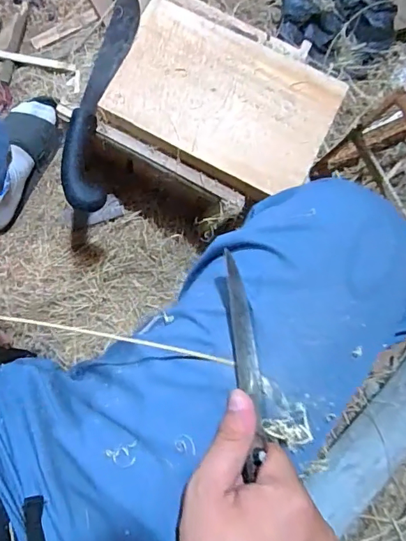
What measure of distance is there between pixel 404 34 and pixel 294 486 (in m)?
0.946

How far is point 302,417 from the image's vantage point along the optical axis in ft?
1.114

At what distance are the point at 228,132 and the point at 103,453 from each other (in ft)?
1.385

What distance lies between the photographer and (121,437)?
34.2 cm

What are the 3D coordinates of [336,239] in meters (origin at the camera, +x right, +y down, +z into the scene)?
(0.088, -0.027, 0.344)

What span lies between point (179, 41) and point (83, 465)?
52.8cm

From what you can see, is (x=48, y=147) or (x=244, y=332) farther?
(x=48, y=147)

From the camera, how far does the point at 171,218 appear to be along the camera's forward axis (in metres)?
0.790

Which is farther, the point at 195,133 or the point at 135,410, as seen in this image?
the point at 195,133

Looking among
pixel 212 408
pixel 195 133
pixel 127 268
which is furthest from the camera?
pixel 127 268

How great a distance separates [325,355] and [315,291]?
0.136 feet

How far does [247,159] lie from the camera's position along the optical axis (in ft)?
1.983

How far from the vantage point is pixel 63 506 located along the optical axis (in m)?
0.343

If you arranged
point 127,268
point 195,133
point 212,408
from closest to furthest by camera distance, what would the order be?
point 212,408 → point 195,133 → point 127,268

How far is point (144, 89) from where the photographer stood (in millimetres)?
586

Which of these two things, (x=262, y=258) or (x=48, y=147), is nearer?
(x=262, y=258)

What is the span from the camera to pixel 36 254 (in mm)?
789

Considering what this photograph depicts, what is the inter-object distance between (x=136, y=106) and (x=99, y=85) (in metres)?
0.062

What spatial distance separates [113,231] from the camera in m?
0.782

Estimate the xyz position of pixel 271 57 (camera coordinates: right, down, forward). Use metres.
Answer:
(0.090, -0.298, 0.617)

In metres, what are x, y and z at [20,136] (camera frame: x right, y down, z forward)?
(-0.345, -0.256, 0.784)

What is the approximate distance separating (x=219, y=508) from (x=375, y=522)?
0.587 m

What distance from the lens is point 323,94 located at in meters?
0.626
